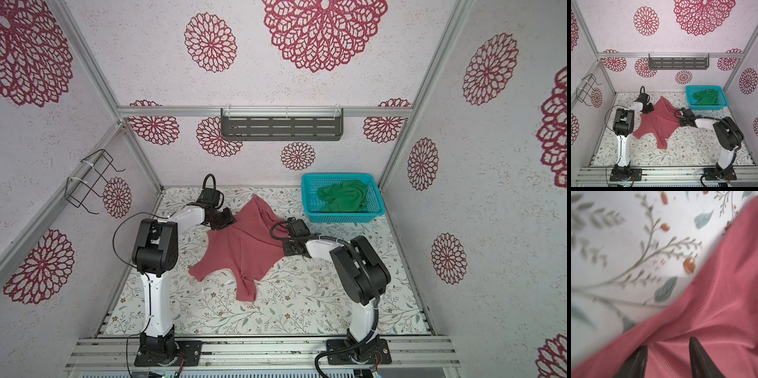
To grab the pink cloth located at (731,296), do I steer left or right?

right

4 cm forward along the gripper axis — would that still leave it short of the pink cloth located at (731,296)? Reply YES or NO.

YES

